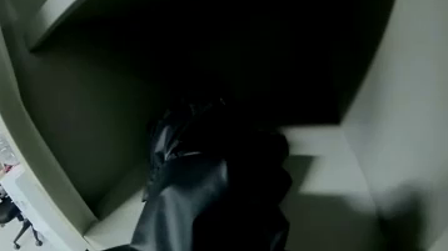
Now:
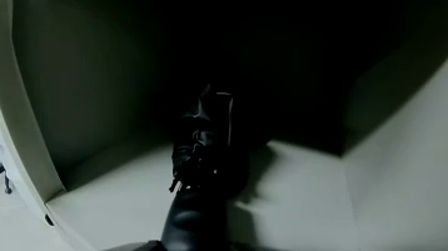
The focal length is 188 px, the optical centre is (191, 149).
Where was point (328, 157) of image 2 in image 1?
[328, 128]
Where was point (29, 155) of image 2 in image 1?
[60, 196]
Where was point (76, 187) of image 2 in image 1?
[107, 215]
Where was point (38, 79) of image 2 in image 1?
[51, 130]
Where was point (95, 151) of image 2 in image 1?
[116, 181]
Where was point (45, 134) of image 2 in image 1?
[69, 176]
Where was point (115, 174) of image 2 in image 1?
[139, 195]
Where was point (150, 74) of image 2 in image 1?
[146, 99]
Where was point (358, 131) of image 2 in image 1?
[347, 95]
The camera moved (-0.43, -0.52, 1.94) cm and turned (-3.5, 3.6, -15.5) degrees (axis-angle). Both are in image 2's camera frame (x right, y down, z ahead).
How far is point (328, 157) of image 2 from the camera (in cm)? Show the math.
In image 1: (328, 128)
Lens distortion: too large to triangulate
Depth by eye ≈ 22.5 cm
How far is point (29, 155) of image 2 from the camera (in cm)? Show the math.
In image 1: (60, 196)
Lens distortion: too large to triangulate
Depth by eye ≈ 13.0 cm
